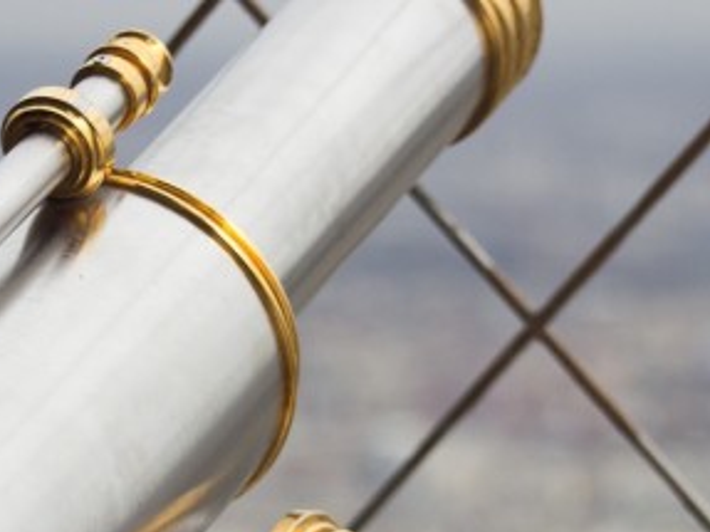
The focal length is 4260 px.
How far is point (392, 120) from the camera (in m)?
1.855
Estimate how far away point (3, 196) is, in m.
1.649
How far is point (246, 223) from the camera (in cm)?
173.9
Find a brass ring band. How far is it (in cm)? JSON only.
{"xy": [253, 275], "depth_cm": 172.5}
